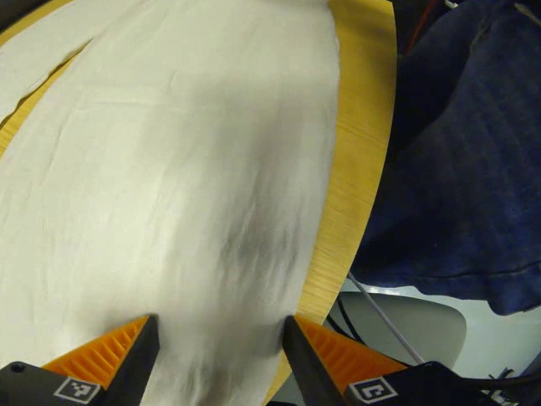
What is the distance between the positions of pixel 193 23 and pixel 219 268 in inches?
9.99

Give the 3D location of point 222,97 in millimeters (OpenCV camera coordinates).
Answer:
(-31, -86, 176)

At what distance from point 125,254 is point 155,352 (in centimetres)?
6.7

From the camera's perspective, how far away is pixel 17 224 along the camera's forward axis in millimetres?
121

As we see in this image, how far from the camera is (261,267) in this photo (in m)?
0.147

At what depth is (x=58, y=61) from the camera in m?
0.165

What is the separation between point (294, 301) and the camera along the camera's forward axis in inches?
5.72

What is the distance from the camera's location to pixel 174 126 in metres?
0.162

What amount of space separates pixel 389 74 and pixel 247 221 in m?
0.222

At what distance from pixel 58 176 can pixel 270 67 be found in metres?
0.185

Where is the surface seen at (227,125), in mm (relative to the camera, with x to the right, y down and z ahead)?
(-27, -58, 169)

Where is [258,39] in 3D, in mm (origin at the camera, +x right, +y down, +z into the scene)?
(-3, -170, 204)

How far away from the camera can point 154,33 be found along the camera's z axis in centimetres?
18.8

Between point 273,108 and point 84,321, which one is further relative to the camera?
point 273,108

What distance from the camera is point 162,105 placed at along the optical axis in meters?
0.165

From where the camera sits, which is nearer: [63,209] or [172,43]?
[63,209]

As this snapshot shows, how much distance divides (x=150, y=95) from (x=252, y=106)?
0.246ft

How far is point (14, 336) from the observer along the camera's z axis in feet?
0.315

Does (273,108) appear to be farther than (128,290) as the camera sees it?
Yes

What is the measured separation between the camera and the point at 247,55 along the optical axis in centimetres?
19.4

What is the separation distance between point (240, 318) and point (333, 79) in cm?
21.4
